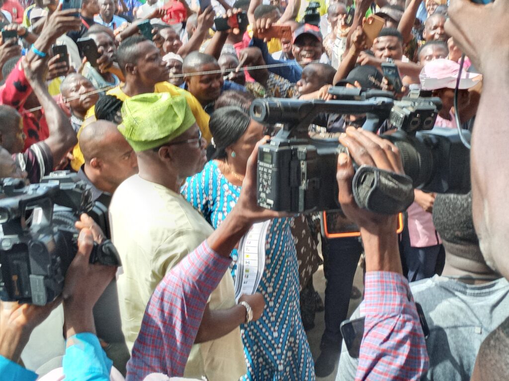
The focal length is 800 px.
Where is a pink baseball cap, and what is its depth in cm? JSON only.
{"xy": [446, 76], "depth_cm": 300.5}
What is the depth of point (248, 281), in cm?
246.8
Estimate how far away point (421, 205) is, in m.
2.841
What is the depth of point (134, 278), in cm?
211.9
